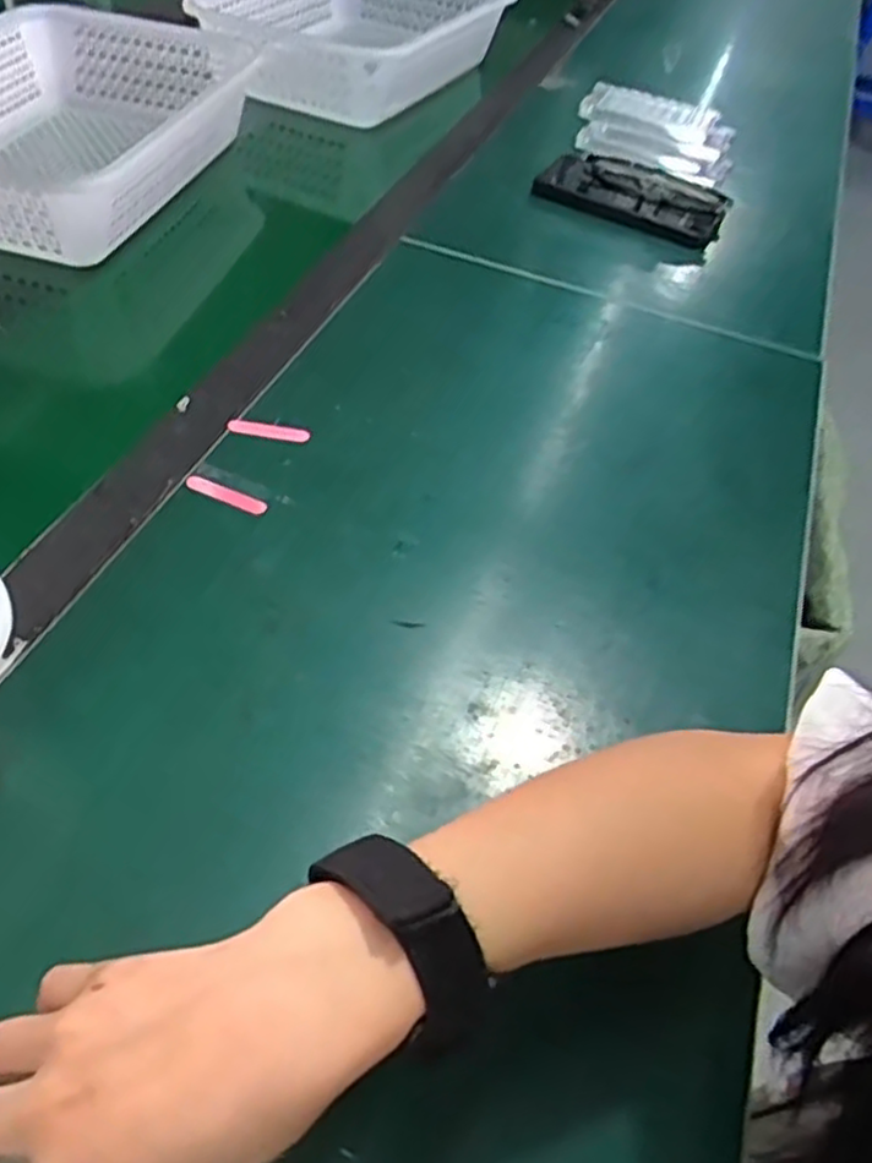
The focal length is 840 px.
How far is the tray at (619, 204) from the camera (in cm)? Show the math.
Edge pixels: (544, 169), (720, 228)
Real size: about 16.3 cm
Size in pixels = sqrt((720 - 544)^2 + (228 - 169)^2) = 186 px
Depth = focal length * real size / size in pixels = 840 * 16.3 / 186 = 73.6 cm
